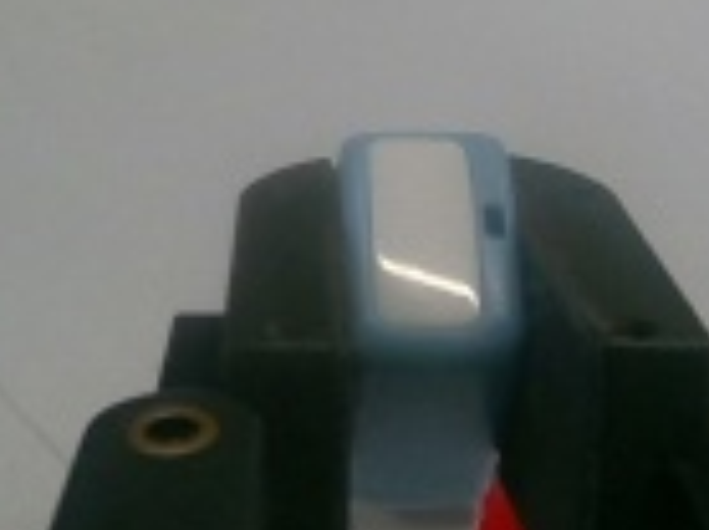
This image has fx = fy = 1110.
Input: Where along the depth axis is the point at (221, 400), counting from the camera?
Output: 7.3 cm from the camera.
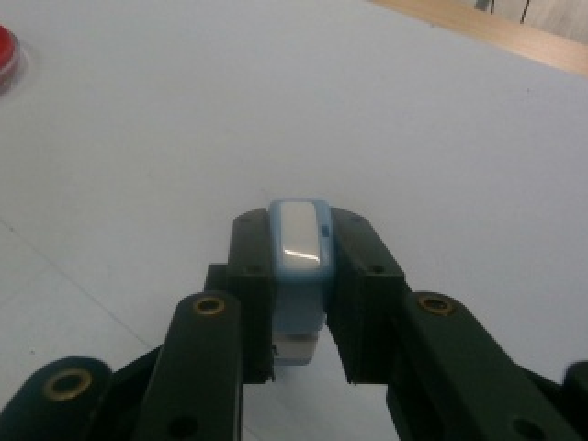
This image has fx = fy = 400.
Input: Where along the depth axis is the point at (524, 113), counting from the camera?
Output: 25.0 cm from the camera.
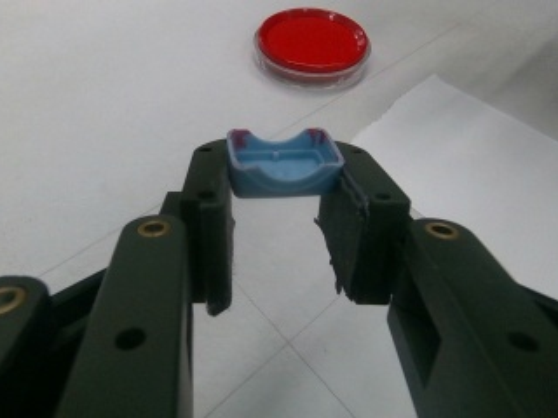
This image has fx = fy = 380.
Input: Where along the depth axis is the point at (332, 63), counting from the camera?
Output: 24.6 cm from the camera.
